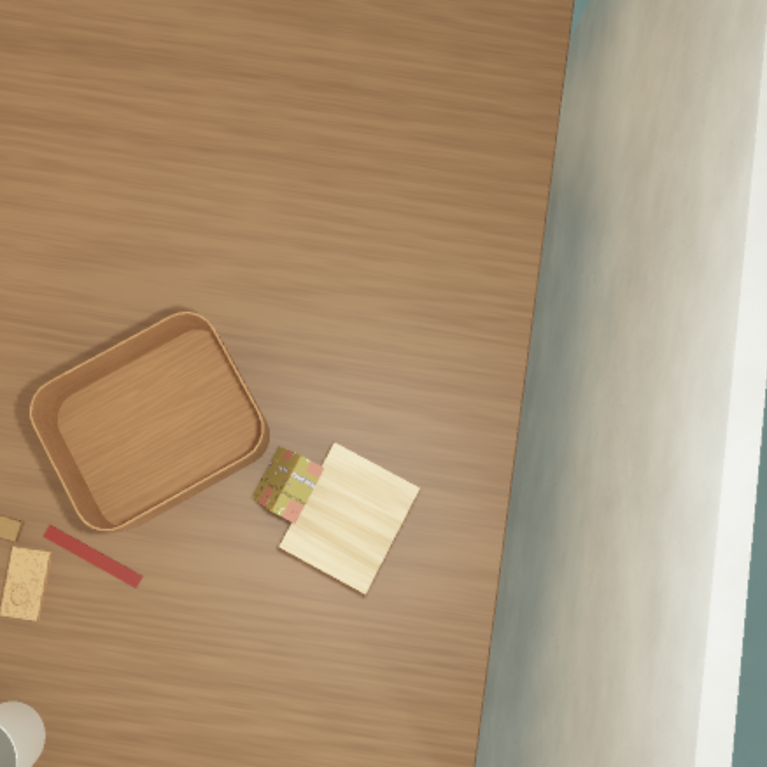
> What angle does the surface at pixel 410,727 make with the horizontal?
0°.
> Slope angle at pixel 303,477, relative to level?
19°.
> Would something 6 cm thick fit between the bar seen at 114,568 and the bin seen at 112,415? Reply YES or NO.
NO.
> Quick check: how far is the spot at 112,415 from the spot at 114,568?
15 cm.
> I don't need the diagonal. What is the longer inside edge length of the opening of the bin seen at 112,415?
19 cm.
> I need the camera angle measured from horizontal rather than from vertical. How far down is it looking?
83°.
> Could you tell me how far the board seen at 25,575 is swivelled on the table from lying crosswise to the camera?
82°.
